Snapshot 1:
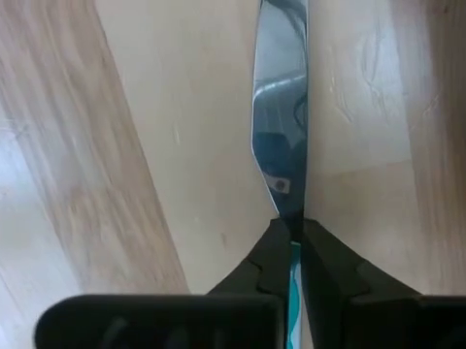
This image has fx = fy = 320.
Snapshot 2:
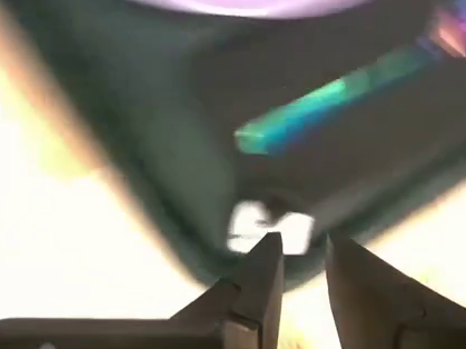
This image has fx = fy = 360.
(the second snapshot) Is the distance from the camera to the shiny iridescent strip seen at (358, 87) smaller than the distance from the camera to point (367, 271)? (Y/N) N
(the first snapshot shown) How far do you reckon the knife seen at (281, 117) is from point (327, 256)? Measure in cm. about 4.0 cm
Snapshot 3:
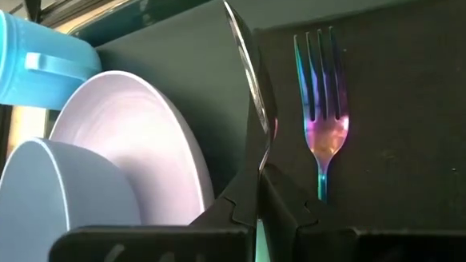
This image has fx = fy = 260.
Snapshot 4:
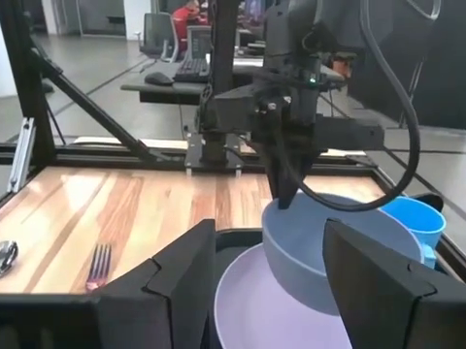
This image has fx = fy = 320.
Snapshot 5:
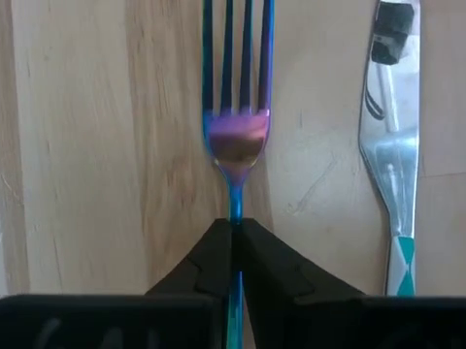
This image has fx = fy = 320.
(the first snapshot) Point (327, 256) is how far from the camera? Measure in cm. about 7.4 cm
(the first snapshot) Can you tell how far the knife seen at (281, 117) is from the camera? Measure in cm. about 8.8 cm
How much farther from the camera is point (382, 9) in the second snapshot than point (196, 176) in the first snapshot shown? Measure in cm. 10.9 cm
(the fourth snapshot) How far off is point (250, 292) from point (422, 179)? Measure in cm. about 281.5 cm
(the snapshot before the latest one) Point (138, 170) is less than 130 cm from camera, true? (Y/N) Y
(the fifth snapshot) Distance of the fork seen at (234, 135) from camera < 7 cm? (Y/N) N
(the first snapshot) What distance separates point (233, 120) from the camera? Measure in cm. about 9.3 cm
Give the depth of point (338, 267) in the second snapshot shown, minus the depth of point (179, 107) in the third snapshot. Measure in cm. -13.6 cm
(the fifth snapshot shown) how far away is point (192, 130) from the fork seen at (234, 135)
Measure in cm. about 1.5 cm
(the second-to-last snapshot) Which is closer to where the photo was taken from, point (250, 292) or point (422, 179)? point (250, 292)
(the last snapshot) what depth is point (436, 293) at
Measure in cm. about 11.3 cm
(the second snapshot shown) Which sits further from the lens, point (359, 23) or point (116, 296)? point (116, 296)
